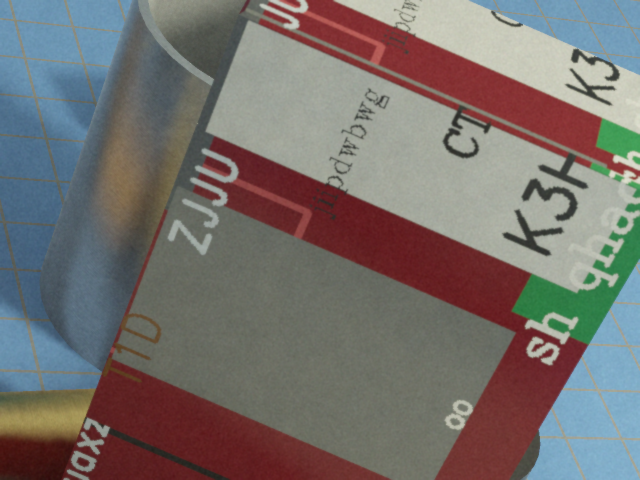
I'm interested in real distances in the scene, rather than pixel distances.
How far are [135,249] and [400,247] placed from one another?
15.9 cm

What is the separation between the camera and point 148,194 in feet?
1.75

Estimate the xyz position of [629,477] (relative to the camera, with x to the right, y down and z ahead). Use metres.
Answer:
(0.095, 0.073, 0.614)

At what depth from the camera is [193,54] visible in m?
0.58

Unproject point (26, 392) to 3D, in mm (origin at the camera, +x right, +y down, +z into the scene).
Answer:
(-77, 40, 522)

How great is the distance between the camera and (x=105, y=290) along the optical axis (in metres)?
0.56

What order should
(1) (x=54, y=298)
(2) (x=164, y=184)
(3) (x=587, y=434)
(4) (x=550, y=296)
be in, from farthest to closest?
1. (3) (x=587, y=434)
2. (1) (x=54, y=298)
3. (2) (x=164, y=184)
4. (4) (x=550, y=296)

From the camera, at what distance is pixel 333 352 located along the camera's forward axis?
1.376ft

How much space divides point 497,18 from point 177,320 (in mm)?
93

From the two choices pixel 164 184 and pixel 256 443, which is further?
pixel 164 184

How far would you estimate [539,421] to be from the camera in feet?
1.37

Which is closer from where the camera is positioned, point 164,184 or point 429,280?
point 429,280

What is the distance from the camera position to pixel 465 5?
1.333ft

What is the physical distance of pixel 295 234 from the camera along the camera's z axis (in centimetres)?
40.4

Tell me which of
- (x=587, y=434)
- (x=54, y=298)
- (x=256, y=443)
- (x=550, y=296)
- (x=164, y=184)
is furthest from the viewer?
(x=587, y=434)

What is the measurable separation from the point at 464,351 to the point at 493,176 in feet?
0.14

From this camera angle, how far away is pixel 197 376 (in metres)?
0.43

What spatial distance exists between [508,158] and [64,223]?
0.22 meters

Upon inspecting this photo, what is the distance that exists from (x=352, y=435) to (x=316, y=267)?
44mm

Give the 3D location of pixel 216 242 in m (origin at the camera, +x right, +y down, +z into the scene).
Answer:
(-0.021, 0.001, 0.410)

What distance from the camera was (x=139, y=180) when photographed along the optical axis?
533 mm

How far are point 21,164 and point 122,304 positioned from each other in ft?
0.30
